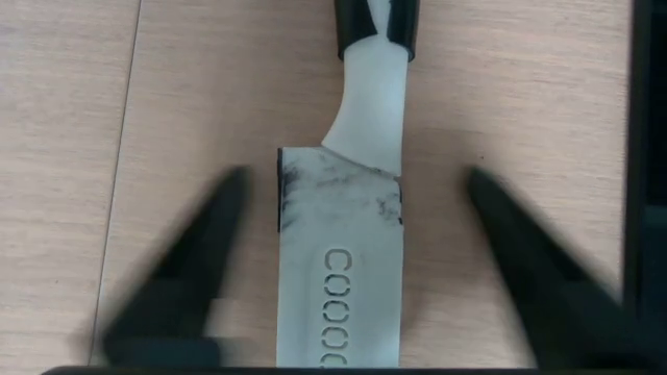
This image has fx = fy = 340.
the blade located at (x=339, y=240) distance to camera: 5 inches.
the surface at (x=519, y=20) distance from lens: 6 inches.
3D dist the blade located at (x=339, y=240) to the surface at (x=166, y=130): 3 inches.
